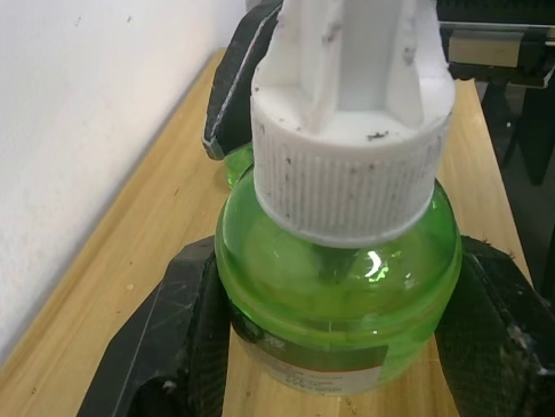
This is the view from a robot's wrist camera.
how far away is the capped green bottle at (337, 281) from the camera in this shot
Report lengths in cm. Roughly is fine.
6 cm
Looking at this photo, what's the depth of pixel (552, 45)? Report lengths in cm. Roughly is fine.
11 cm
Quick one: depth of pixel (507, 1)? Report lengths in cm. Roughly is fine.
11 cm
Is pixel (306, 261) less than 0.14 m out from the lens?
yes
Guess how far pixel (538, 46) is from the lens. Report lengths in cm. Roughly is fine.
11 cm
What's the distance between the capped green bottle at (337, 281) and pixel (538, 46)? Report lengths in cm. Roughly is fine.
9 cm
